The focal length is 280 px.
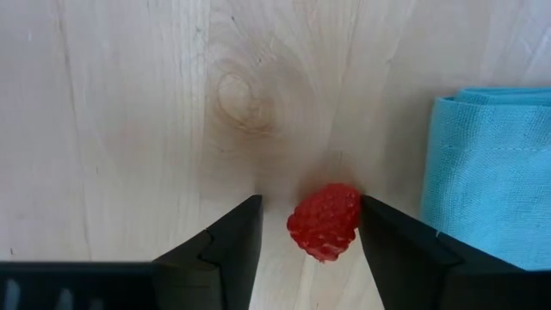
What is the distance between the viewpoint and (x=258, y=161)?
103 millimetres

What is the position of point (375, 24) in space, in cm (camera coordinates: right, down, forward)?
(3.1, -4.2, 8.7)

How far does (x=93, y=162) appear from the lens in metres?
0.105

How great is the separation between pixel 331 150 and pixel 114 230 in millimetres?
94

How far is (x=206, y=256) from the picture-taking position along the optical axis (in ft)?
0.200

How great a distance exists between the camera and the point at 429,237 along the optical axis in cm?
7.0

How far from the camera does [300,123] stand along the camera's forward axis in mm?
98

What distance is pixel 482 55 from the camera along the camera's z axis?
89 mm

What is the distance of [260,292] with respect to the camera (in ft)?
0.401

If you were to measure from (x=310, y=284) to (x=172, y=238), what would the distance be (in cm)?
6.2

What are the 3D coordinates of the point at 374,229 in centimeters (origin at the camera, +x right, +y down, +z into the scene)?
(3.0, 2.2, 8.5)

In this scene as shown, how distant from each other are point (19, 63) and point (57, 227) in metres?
0.065

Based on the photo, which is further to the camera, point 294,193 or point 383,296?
point 294,193

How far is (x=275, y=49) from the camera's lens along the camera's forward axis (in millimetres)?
91

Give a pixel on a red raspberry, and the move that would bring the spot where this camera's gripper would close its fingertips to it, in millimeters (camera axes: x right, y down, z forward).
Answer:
(325,220), offset (7, 3, -11)

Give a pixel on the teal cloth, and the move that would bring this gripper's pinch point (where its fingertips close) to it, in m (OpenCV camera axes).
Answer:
(486,176), offset (0.059, -0.013, -0.019)

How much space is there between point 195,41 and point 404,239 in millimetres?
85
